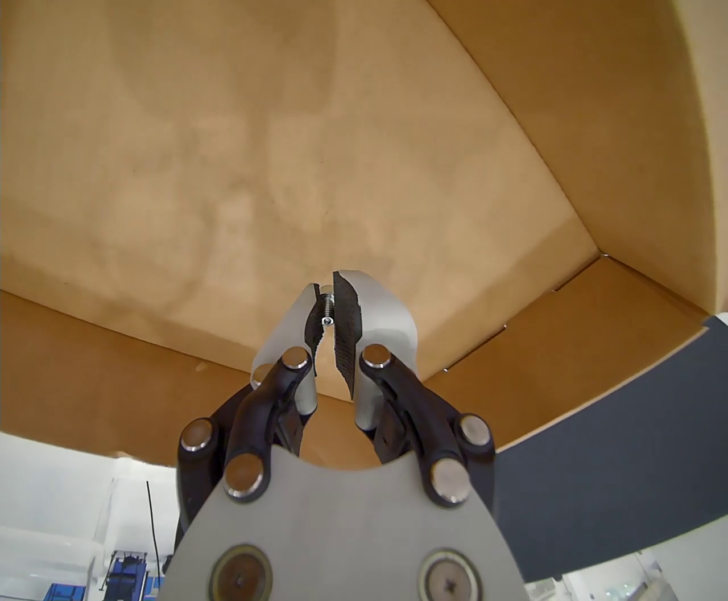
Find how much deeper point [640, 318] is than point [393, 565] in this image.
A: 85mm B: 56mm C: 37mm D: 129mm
A: 85mm
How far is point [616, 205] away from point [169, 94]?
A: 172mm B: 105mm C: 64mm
A: 172mm
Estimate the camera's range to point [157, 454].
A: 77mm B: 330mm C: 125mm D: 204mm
C: 125mm
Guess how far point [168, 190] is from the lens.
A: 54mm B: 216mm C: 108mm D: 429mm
C: 108mm
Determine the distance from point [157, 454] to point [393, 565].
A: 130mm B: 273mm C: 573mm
A: 130mm
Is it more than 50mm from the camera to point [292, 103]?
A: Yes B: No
A: Yes
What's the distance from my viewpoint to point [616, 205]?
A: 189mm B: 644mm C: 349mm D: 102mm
D: 102mm
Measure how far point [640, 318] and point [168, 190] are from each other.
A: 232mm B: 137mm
A: 232mm
